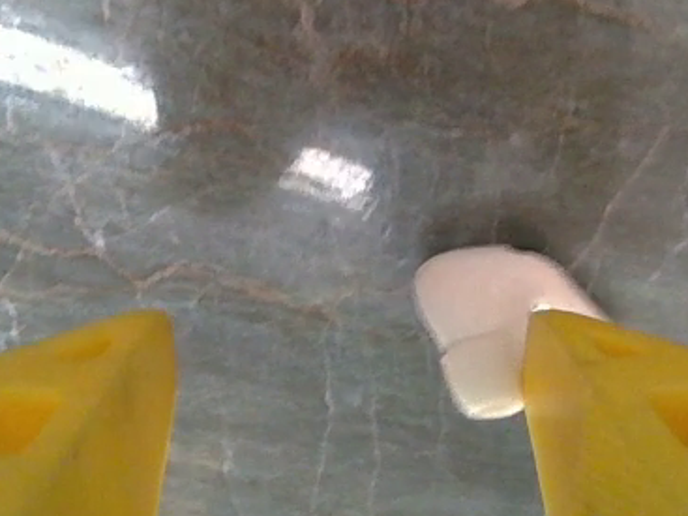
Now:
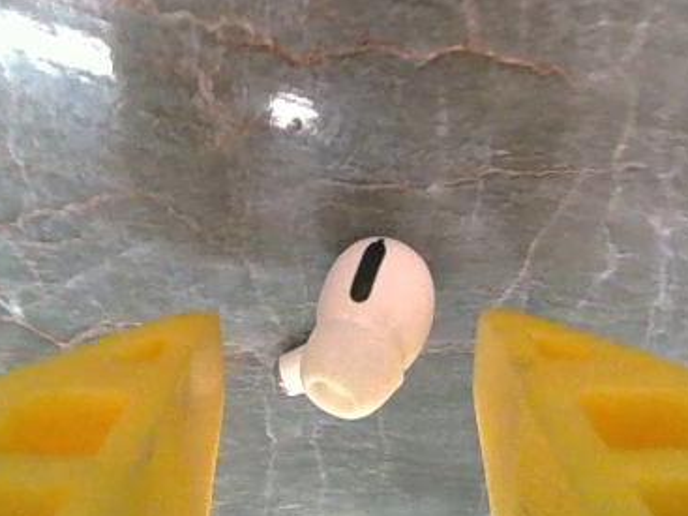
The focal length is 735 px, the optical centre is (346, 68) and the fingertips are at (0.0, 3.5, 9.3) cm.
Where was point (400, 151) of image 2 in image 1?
[485, 96]
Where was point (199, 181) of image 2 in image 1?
[289, 116]
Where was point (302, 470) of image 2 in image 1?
[357, 445]
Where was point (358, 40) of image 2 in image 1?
out of view
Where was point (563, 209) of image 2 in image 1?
[641, 170]
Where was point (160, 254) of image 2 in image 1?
[243, 191]
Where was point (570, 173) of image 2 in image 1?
[651, 132]
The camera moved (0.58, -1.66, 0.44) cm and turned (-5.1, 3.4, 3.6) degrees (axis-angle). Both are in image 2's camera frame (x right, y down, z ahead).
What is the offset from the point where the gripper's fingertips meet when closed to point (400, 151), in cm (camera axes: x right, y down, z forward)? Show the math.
Same point in image 1: (485, 96)
Lens distortion: small
With the camera's turn undone = (485, 96) rotated by (5.1, -3.4, -3.6) degrees = (440, 23)
Parallax in y = 23 − 151 = -128 px
Pixels from centre = 23 − 68 = -45 px
Depth = (focal length × move down − pixels from centre × move ahead) / parallax = (735 × (-1.66) − (-45) × 0.44) / (-128) = (-1220.1 − (-19.8)) / (-128) = -1200.3 / (-128) = 9.4 cm
Right of the camera = (x − centre x) × depth / focal length = (400 − 346) × 9.4 / 735 = 0.7 cm
Down from the camera = (y − centre y) × depth / focal length = (151 − 68) × 9.4 / 735 = 1.1 cm
Offset = (right, down, depth) − fingertips = (0.7, 1.1, 9.4) − (0.0, 3.5, 9.3) = (0.7, -2.4, 0.1) cm
Between the fingers? no
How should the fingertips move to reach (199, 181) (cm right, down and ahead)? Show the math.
Same point in image 1: (289, 116)
Lens distortion: small
With the camera's turn undone = (289, 116) rotated by (5.1, -3.4, -3.6) degrees = (246, 55)
Parallax in y = 55 − 181 = -126 px
Pixels from centre = 55 − 68 = -13 px
Depth = (focal length × move down − pixels from centre × move ahead) / parallax = (735 × (-1.66) − (-13) × 0.44) / (-126) = (-1220.1 − (-5.72)) / (-126) = -1214.38 / (-126) = 9.6 cm
Right of the camera = (x − centre x) × depth / focal length = (199 − 346) × 9.6 / 735 = -1.9 cm
Down from the camera = (y − centre y) × depth / focal length = (181 − 68) × 9.6 / 735 = 1.5 cm
Offset = (right, down, depth) − fingertips = (-1.9, 1.5, 9.6) − (0.0, 3.5, 9.3) = (-1.9, -2.0, 0.3) cm
Between the fingers? maybe
